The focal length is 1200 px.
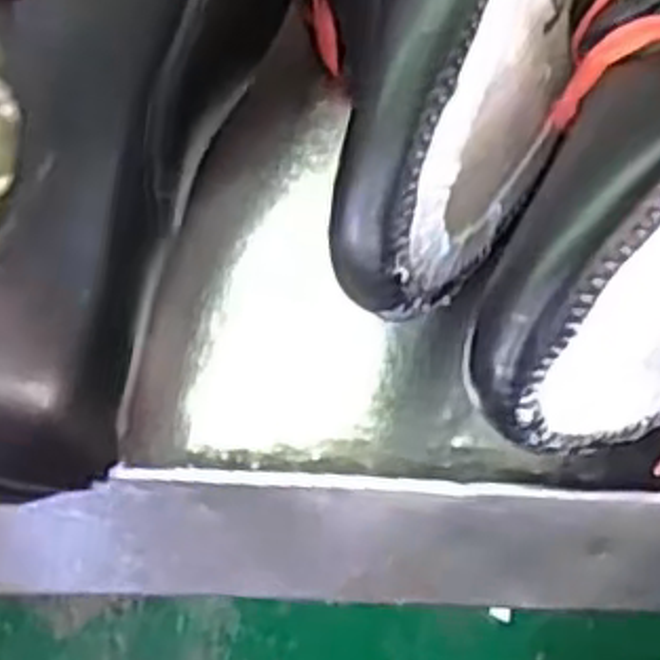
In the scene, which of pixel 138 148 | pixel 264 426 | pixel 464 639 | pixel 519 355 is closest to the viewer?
pixel 519 355

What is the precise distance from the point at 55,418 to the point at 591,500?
157 millimetres

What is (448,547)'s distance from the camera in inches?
14.58

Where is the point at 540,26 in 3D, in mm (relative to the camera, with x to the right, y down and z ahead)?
(66, -95, 366)

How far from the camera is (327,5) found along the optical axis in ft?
1.39

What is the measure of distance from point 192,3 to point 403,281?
0.378 ft

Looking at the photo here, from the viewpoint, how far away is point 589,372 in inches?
12.31

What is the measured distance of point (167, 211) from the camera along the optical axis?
0.38 m

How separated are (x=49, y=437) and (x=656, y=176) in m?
0.18

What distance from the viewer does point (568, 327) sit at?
30.3 centimetres

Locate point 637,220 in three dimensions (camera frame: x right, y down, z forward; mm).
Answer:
(79, -28, 303)

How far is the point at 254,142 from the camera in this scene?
1.409 ft

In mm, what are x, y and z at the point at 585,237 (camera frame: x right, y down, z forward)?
(66, -24, 307)

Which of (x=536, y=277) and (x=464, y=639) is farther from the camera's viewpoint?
(x=464, y=639)

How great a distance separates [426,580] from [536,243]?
0.400ft

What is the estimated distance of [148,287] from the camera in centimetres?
37.0

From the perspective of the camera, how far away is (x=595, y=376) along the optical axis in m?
0.31

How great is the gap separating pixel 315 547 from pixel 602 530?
0.292ft

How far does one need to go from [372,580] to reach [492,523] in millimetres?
45

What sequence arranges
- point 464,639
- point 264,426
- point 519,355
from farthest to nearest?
point 464,639
point 264,426
point 519,355

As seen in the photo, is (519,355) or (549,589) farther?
(549,589)

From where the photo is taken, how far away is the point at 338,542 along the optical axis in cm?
37.8

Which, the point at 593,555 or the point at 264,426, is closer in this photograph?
the point at 593,555
